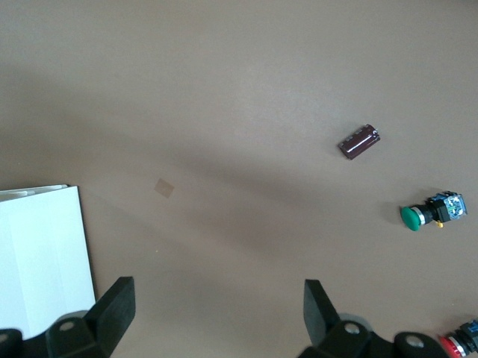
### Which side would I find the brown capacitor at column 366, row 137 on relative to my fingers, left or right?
right

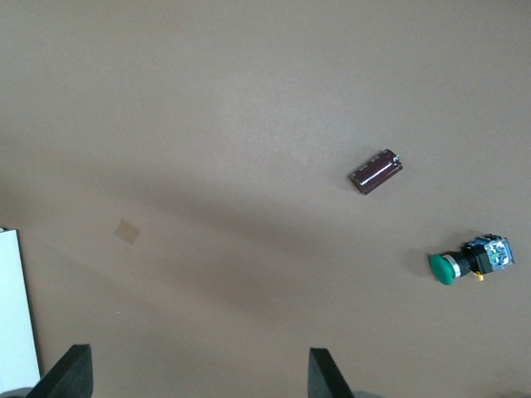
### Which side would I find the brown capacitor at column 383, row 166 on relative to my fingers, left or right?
right

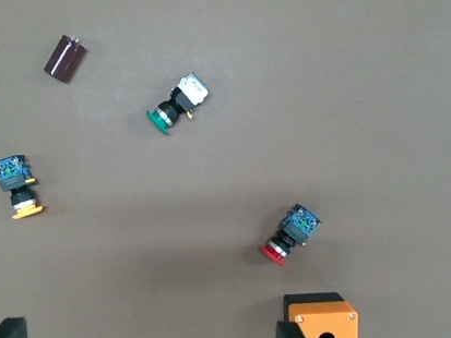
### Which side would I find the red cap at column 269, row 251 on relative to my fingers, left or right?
right

